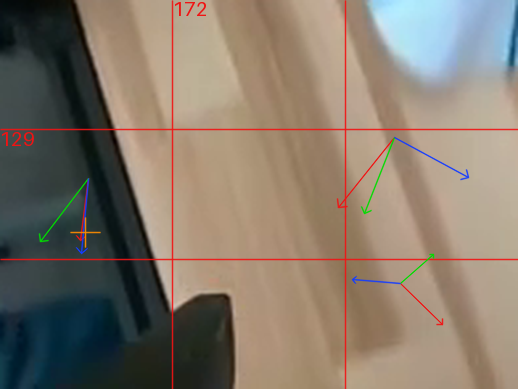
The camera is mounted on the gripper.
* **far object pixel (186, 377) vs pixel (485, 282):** pixel (485, 282)
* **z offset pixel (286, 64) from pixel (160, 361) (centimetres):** 22.1
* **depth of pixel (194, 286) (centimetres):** 31.9
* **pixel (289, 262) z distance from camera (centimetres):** 30.3
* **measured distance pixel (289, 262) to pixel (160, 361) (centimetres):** 21.9
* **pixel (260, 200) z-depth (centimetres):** 30.9
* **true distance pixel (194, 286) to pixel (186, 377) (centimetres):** 23.6
